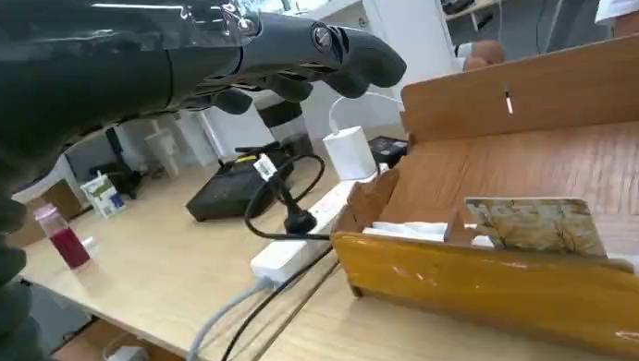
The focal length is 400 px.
Depth comparison between point x=381, y=4 and point x=468, y=263: which is farther? Answer in a sentence.
Of point x=381, y=4 and point x=468, y=263, the one farther from the camera is point x=381, y=4.
Camera distance of point x=620, y=173, in millimetres? Answer in a sentence.
Point x=620, y=173 sits 269 millimetres from the camera.
Is point x=451, y=134 less than 200 millimetres from the camera?
no
